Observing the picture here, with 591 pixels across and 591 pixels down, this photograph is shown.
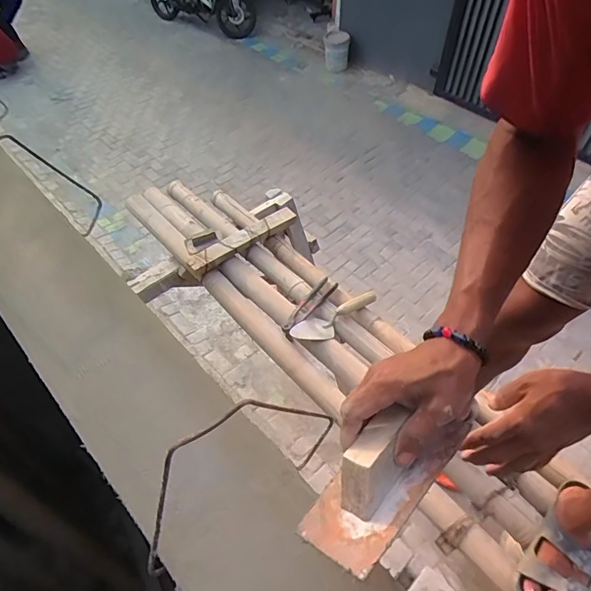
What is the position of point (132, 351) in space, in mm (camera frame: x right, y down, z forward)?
(-200, 69, 538)

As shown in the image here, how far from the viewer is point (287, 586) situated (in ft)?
1.281

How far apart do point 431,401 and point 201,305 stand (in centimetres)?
260.9

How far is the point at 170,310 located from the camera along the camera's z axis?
285.4 cm

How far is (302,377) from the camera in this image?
3.491ft

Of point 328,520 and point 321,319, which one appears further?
point 321,319

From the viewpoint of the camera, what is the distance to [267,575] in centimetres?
39.1

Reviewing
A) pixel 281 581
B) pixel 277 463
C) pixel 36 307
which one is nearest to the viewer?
pixel 281 581

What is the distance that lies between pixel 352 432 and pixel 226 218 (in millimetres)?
1134

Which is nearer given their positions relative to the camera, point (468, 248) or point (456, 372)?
point (456, 372)

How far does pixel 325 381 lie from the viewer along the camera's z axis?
1.053 meters

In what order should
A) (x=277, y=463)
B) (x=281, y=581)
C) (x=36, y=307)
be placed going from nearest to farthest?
(x=281, y=581) < (x=277, y=463) < (x=36, y=307)

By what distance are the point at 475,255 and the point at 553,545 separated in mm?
694

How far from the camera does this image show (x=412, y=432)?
0.348 m

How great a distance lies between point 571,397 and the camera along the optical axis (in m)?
0.395

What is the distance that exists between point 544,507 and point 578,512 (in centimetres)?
11.3

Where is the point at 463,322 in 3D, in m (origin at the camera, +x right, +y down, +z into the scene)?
(0.145, 0.023, 0.367)

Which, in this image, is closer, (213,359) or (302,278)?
(302,278)

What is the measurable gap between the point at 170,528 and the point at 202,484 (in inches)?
1.90

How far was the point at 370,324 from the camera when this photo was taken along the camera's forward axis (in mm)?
1126

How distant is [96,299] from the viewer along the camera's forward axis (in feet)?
1.900

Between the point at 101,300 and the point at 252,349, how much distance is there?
2.101m

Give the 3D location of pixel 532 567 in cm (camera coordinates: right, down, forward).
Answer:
(42.6, 48.8, 75.3)
